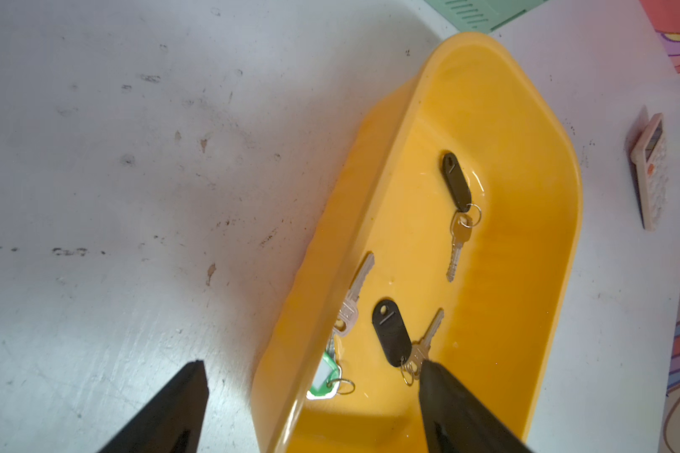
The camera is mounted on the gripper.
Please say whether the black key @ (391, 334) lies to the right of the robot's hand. yes
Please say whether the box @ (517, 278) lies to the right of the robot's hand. yes
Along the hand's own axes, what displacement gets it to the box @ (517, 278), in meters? 0.150 m to the right / 0.040 m down / 0.102 m forward
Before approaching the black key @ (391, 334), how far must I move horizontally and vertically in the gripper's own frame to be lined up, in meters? 0.057 m to the right / 0.068 m down
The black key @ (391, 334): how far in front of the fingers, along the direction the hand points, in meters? approx. 0.080 m
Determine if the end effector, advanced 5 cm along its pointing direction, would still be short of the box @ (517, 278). yes
